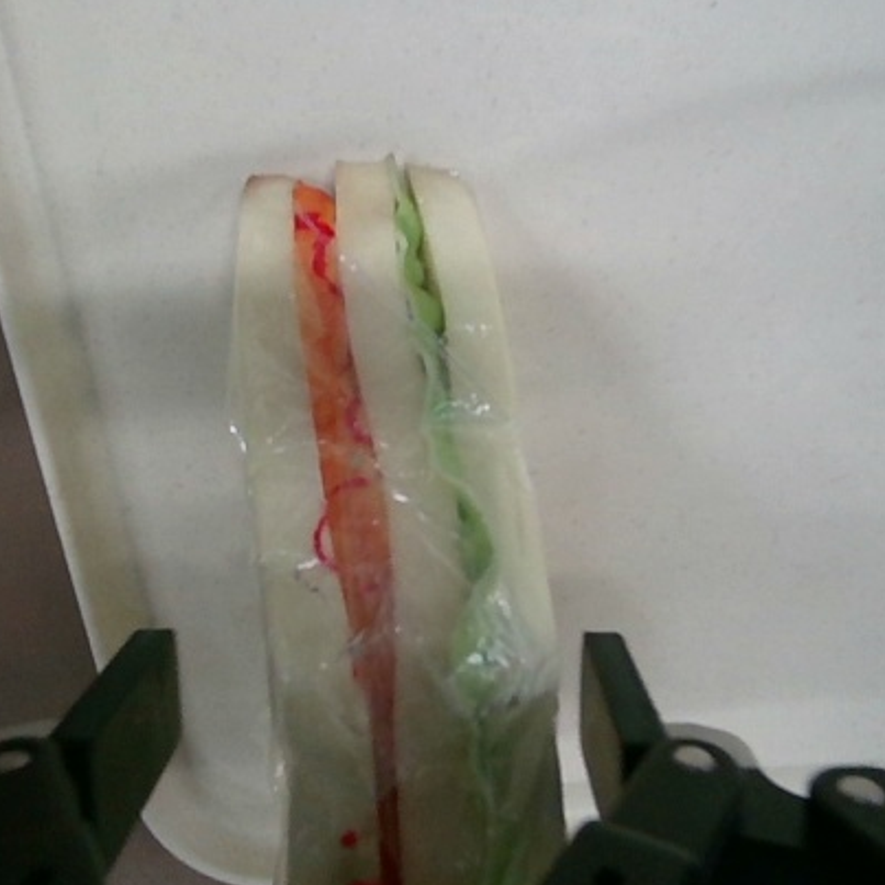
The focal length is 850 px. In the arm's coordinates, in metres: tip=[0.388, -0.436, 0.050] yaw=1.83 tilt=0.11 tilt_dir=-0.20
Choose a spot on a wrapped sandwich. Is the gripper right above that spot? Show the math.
Wrapped sandwich: pixel (387, 552)
Spot straight below the gripper: (384, 657)
Error right in the picture ≈ 0.002 m
Error up in the picture ≈ 0.026 m
Picture right, in the arm's axes = (cos(yaw), sin(yaw)) = (cos(1.83), sin(1.83)) = (-0.256, 0.967)
Picture up, in the arm's axes = (-sin(yaw), cos(yaw)) = (-0.967, -0.256)
Move = error right × picture right + error up × picture up = 0.002 × (-0.256, 0.967) + 0.026 × (-0.967, -0.256) = (-0.026, -0.005) m
Target = tip + move = (0.388, -0.436) + (-0.026, -0.005) = (0.362, -0.441) m
Distance to move = √((-0.026)² + (-0.005)²) = 0.026 m
Lined up (within 0.02 m)? 0.026 ≥ 0.02, so no
